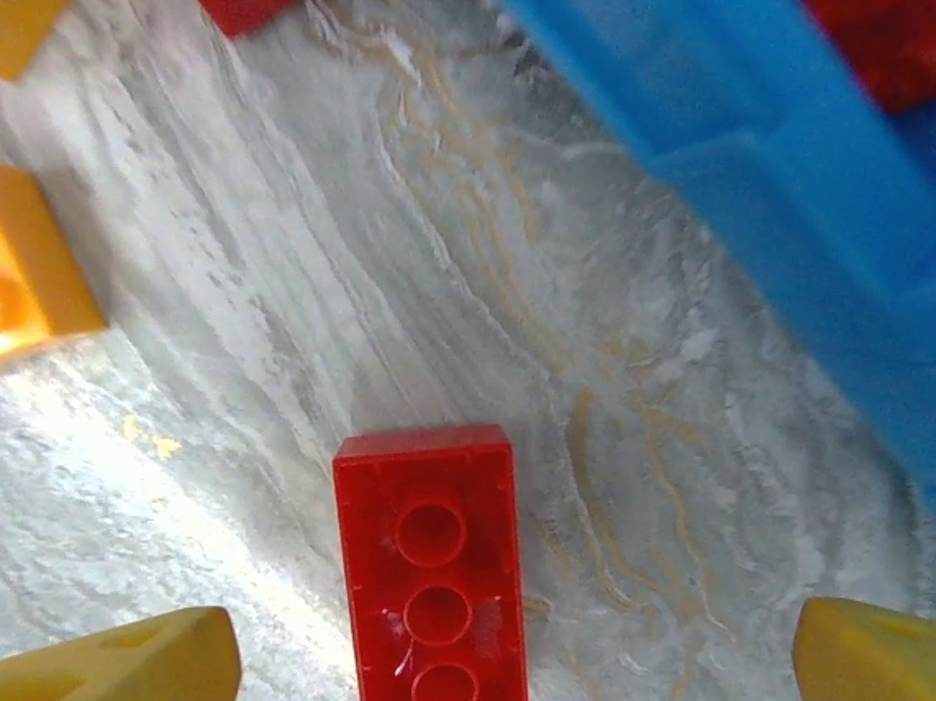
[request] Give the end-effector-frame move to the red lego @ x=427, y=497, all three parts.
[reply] Left: 1.6 cm / up: 0.6 cm / forward: 2.6 cm
